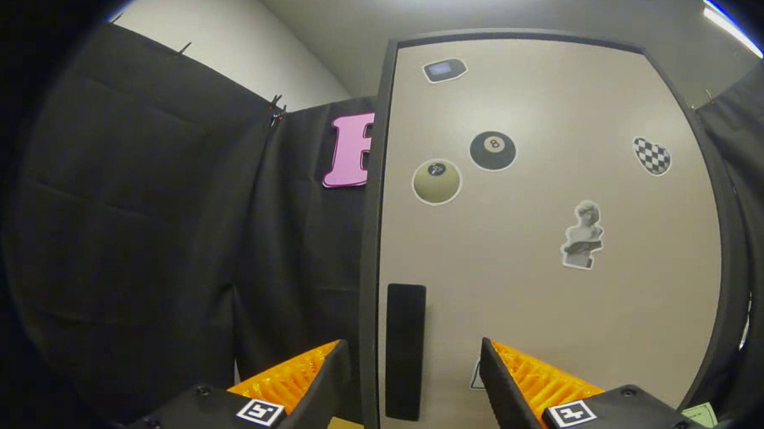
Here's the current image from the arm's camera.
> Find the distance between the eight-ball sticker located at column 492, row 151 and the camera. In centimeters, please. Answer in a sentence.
Relative to the camera, the eight-ball sticker located at column 492, row 151 sits at a depth of 23.8 cm.
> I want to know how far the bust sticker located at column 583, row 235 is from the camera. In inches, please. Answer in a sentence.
Along the camera's viewing axis, the bust sticker located at column 583, row 235 is 7.9 in out.
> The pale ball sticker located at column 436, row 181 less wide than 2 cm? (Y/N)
N
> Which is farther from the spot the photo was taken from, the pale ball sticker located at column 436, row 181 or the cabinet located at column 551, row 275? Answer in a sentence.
For the pale ball sticker located at column 436, row 181 versus the cabinet located at column 551, row 275, the deeper object is the pale ball sticker.
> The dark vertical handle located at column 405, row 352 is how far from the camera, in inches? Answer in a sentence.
Measured from the camera, the dark vertical handle located at column 405, row 352 is 7.6 in away.
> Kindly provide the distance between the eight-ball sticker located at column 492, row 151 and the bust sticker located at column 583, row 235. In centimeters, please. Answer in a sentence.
In the real scene, the eight-ball sticker located at column 492, row 151 and the bust sticker located at column 583, row 235 are separated by 12.1 cm, point to point.
